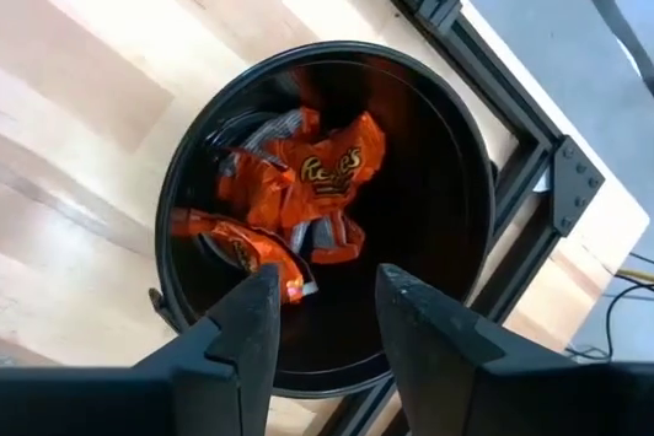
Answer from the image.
Please tell me the depth of the black cup located at 327,209 as seen from the camera. -> That's 236 millimeters.
